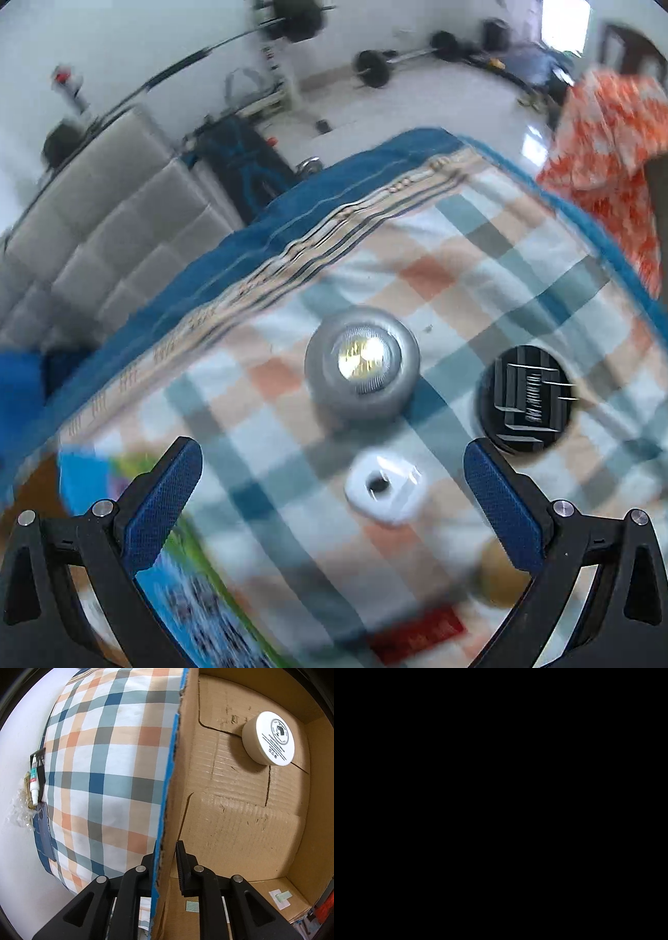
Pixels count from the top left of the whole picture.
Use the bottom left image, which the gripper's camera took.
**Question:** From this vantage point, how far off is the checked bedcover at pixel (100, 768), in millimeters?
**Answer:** 159mm

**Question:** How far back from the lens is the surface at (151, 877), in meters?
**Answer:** 0.071m

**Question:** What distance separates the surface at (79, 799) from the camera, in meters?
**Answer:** 0.171m

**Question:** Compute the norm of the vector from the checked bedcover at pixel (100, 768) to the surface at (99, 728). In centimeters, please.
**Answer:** 6.8cm

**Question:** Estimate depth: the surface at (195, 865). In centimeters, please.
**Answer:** 8.2cm

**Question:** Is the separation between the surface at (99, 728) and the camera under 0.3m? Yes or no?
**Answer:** yes

